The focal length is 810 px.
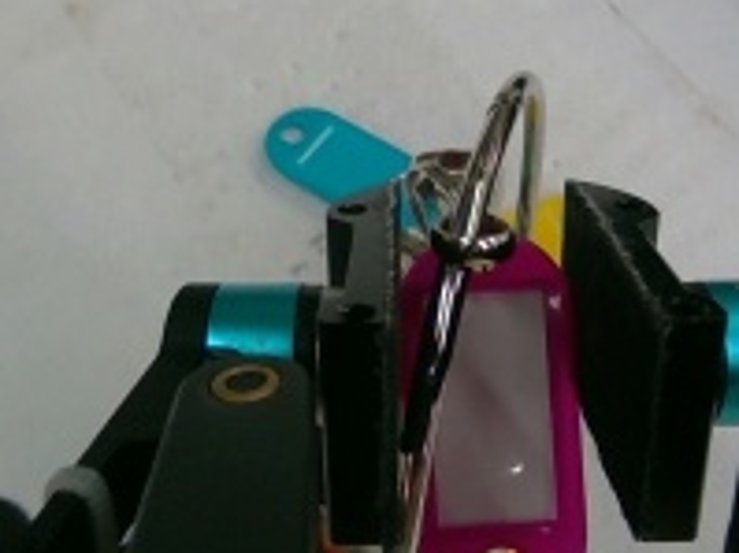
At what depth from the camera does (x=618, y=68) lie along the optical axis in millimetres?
205

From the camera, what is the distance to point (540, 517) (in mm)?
97

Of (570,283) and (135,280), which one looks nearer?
(570,283)

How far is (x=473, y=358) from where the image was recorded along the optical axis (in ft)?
0.33

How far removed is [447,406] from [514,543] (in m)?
0.02

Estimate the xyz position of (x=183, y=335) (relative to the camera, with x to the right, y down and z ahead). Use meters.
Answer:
(-0.019, 0.006, 0.083)

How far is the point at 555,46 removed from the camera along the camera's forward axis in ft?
0.68

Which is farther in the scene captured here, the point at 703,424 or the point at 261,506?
the point at 703,424

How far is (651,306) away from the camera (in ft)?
0.25

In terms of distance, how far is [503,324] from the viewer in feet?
0.33

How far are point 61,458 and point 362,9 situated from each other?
5.25 inches

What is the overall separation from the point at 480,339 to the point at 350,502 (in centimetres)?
2.8

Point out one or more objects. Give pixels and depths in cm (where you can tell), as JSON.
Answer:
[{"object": "pink tag", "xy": [503, 428], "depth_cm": 9.8}, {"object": "metal ring", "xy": [499, 176]}, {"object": "teal tag", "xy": [332, 154], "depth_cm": 19.6}]

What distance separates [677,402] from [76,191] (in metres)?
0.16

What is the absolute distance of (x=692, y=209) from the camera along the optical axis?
0.19m

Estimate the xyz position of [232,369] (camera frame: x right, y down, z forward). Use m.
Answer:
(-0.012, 0.008, 0.072)

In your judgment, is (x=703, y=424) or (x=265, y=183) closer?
(x=703, y=424)

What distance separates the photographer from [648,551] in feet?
0.54
